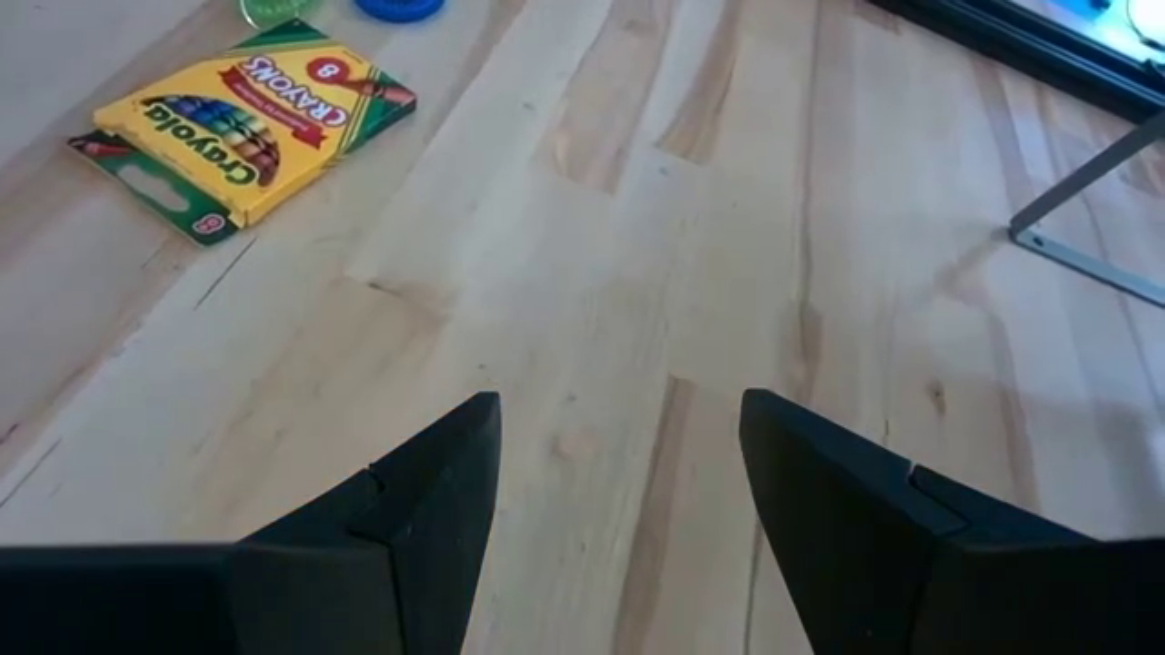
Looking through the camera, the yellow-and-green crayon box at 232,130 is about 8.9 in away.
